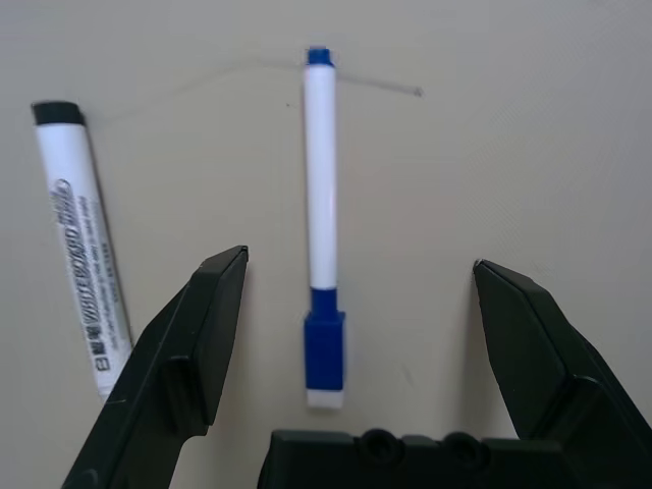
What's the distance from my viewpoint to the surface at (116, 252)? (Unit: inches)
5.9
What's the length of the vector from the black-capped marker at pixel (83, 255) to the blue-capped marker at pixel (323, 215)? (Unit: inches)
3.4
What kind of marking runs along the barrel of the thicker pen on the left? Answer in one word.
Text
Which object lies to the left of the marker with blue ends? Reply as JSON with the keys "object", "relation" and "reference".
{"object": "white marker with a black end", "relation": "left of", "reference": "marker with blue ends"}
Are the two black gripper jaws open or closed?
The gripper jaws are open.
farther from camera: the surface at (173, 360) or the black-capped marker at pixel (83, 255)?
black-capped marker at pixel (83, 255)
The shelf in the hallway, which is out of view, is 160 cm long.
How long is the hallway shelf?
160 cm long
